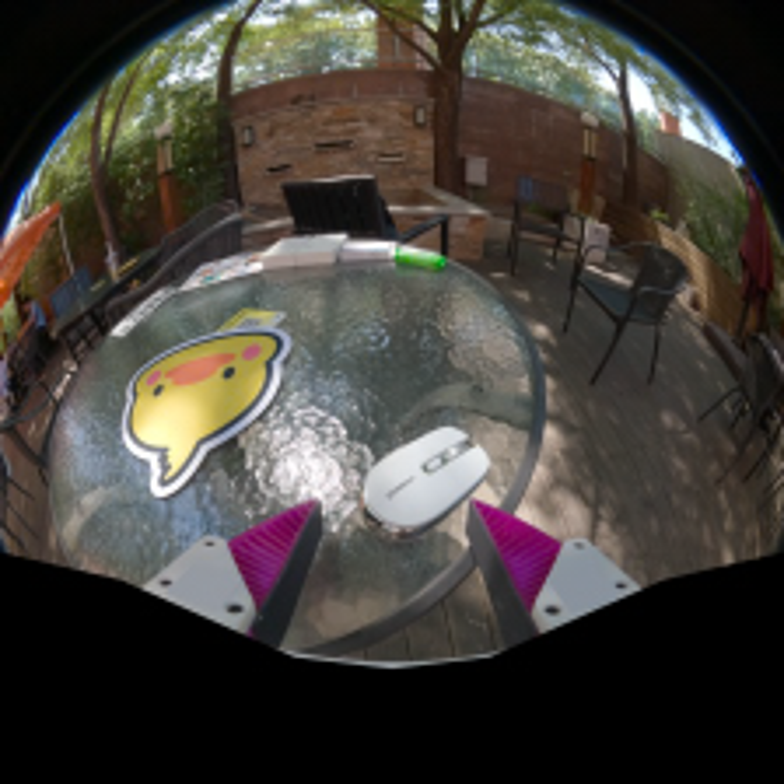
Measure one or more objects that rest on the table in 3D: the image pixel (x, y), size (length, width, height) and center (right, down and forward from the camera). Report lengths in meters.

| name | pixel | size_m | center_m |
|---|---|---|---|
| white computer mouse | [421, 481] | [0.089, 0.053, 0.024] | [0.024, 0.064, 0.207] |

